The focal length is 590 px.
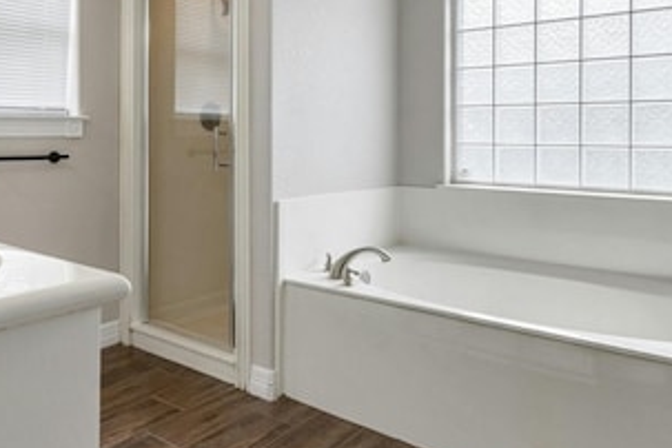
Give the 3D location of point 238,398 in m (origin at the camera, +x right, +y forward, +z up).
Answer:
(-0.43, 2.57, -0.71)

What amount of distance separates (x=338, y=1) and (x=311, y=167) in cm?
82

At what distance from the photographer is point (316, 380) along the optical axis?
2513mm

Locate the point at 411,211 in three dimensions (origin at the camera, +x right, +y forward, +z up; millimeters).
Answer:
(387, 3357, 88)

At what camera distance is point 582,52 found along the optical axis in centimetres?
291

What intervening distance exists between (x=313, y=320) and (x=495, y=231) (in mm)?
1142

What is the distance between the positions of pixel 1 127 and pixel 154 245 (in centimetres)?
98

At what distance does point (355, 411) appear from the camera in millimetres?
2420

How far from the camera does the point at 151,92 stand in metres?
2.91

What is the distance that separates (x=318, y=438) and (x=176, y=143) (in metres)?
1.58

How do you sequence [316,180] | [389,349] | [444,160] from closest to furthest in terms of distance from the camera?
[389,349] → [316,180] → [444,160]

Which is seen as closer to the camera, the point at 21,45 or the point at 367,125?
the point at 21,45

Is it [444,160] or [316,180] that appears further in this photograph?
[444,160]

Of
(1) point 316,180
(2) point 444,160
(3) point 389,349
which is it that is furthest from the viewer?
(2) point 444,160

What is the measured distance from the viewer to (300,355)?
254cm

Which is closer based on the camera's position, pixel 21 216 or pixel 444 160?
pixel 21 216

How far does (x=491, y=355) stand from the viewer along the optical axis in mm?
2099

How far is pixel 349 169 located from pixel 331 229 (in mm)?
322

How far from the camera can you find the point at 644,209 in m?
2.78

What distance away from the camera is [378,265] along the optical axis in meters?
2.96

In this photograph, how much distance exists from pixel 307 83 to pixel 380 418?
4.52 feet

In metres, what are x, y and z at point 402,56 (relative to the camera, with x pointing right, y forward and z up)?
(0.36, 3.29, 0.95)

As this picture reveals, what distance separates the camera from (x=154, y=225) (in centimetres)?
302
